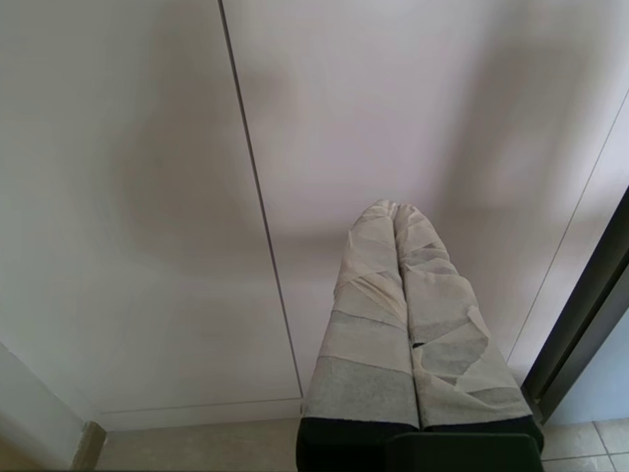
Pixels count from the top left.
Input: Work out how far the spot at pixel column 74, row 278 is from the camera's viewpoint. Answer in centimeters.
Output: 68.5
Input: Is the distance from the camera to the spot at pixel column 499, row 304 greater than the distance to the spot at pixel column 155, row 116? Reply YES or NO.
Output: YES
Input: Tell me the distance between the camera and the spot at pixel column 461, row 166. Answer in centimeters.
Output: 58.3
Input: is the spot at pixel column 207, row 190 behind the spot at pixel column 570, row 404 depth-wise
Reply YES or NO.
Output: NO
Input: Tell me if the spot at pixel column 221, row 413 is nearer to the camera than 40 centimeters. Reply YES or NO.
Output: NO
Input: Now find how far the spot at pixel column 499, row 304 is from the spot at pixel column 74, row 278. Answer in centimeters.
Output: 71.0
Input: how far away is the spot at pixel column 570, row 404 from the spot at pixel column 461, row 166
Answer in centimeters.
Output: 71.4
